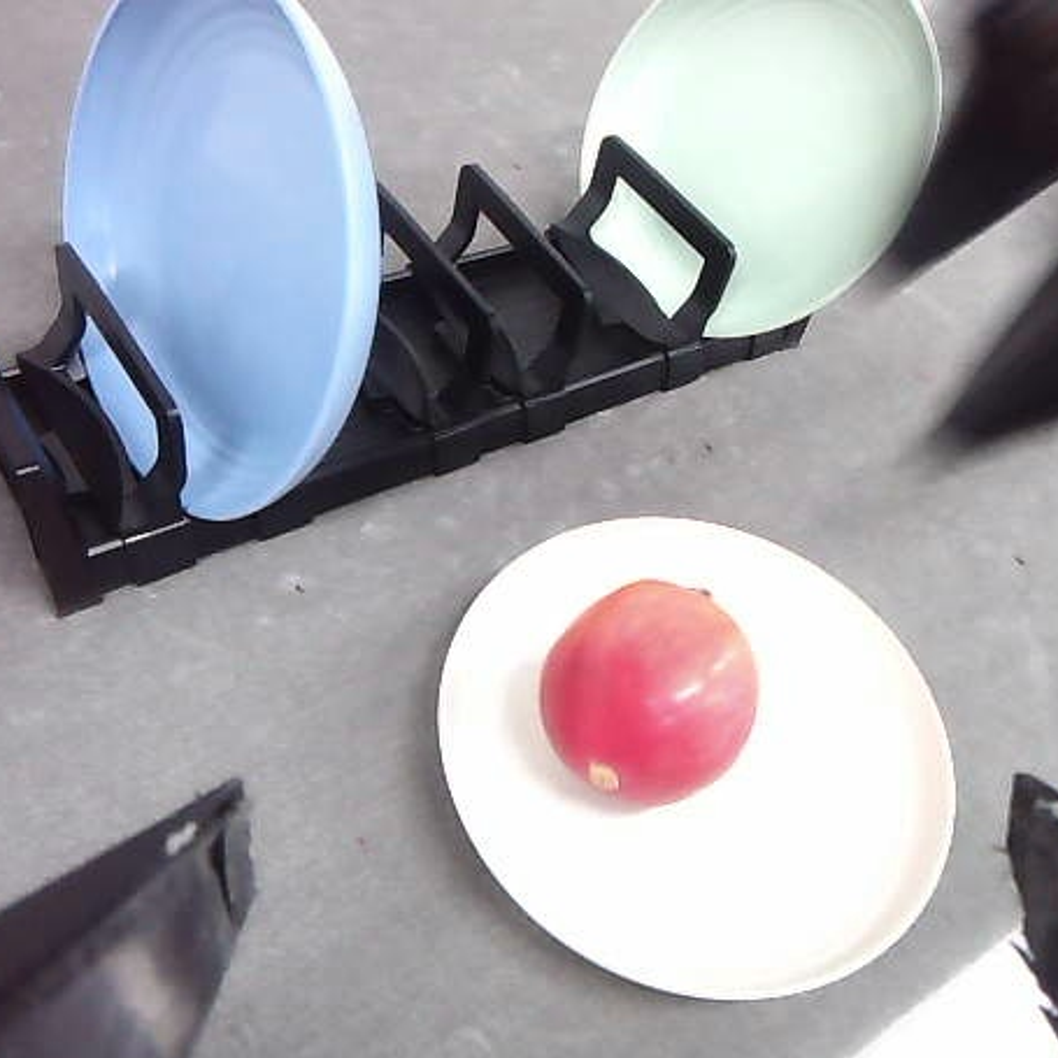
Input: I'm curious, which is larger in real life, the fruit at pixel x=652, y=675 or the white plate at pixel x=754, y=889? Format: JSON
Output: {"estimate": "white plate"}
Input: Toward which side of the frame must the blue plate at pixel x=222, y=215 be moved to get to the white plate at pixel x=754, y=889? Say left or right. Format: JSON
Output: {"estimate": "right"}
Input: Picture-wise, does getting the white plate at pixel x=754, y=889 to the blue plate at pixel x=222, y=215 require moving it down or up? Format: JSON
Output: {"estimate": "up"}
Input: Would a person carrying the fruit at pixel x=652, y=675 over to the blue plate at pixel x=222, y=215 have to move it toward the right or the left side of the photo? Format: JSON
Output: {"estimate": "left"}
Input: On the screen, to get to the white plate at pixel x=754, y=889, which vertical direction does the fruit at pixel x=652, y=675 need to take? Format: JSON
Output: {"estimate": "down"}
